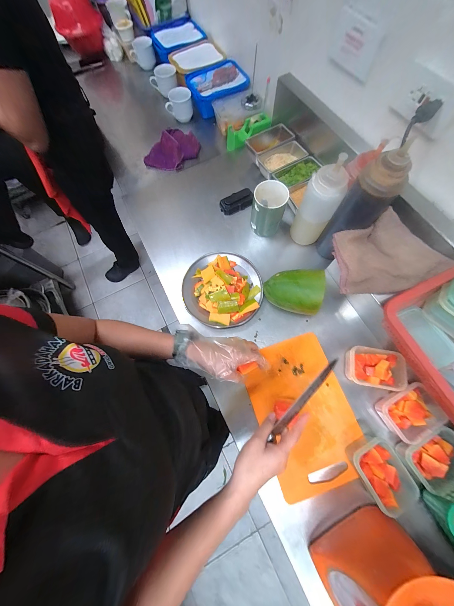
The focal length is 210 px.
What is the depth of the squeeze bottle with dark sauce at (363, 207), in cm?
44.6
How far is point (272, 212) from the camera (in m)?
0.52
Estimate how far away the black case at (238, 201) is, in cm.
62.2
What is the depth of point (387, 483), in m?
0.37
